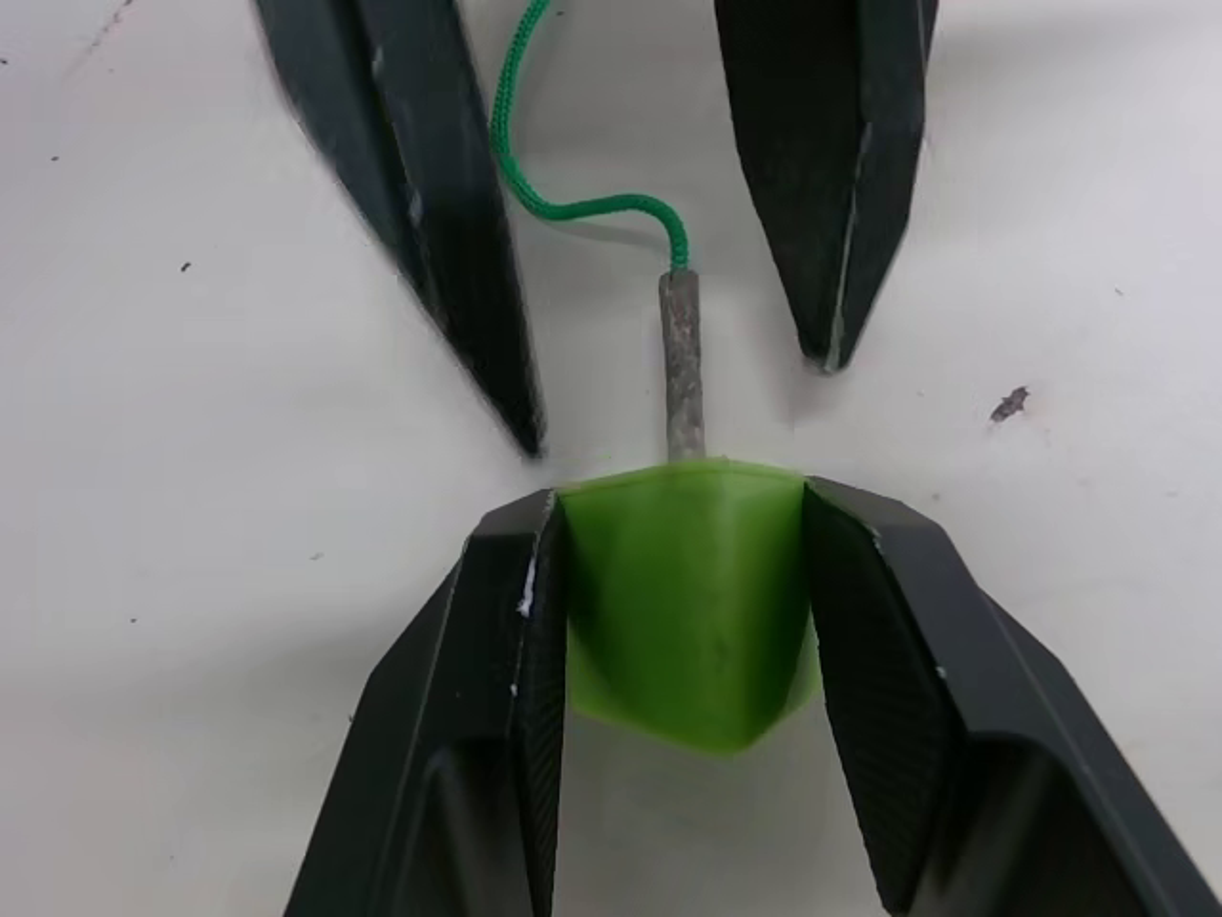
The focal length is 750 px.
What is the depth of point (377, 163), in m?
0.066
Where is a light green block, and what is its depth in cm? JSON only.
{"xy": [688, 602], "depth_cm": 8.0}
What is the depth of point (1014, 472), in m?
0.107
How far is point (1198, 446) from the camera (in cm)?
10.9
